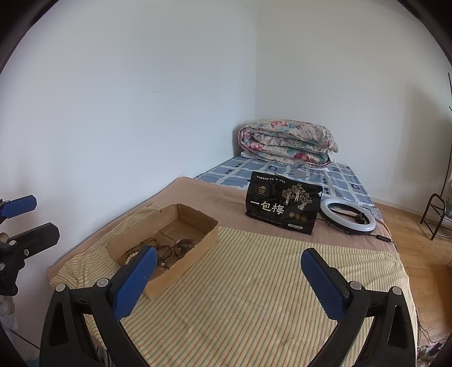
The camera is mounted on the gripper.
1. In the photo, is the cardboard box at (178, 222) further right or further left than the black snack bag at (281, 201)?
left
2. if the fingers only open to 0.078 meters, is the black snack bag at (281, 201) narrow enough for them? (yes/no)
no
